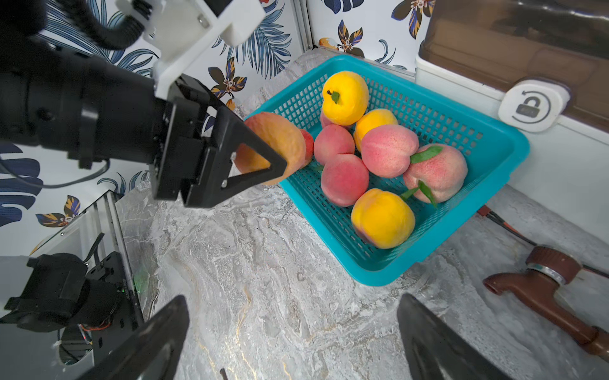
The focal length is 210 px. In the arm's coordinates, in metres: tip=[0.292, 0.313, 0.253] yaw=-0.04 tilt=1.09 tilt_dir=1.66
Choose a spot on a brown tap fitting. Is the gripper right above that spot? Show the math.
Brown tap fitting: pixel (543, 283)
Where the gripper would land: (336, 334)
Gap right in the image ≈ 0.237 m
Gap up in the image ≈ 0.046 m
Image right, in the arm's axes = (cos(yaw), sin(yaw)) = (cos(-0.04), sin(-0.04)) = (0.999, -0.040)
Image up, in the arm's axes = (-sin(yaw), cos(yaw)) = (0.040, 0.999)
Move = gap right × image right + gap up × image up = 0.237 × (0.999, -0.040) + 0.046 × (0.040, 0.999) = (0.239, 0.036) m
New position = tip + move = (0.292, 0.313) + (0.239, 0.036) = (0.531, 0.349) m
Distance to move = √(0.239² + 0.036²) = 0.242 m
Lined up (within 0.02 m)? 0.242 ≥ 0.02, so no
